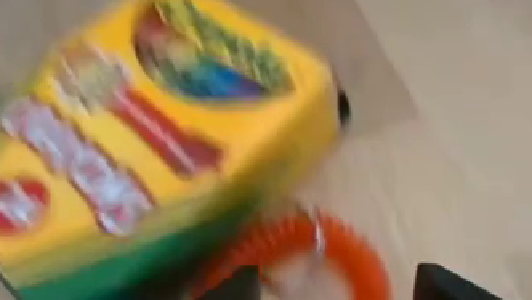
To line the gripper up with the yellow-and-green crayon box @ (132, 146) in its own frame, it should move 5.1 centimeters left and 2.0 centimeters up.
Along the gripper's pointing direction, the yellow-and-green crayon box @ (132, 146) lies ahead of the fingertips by 3.6 centimeters.
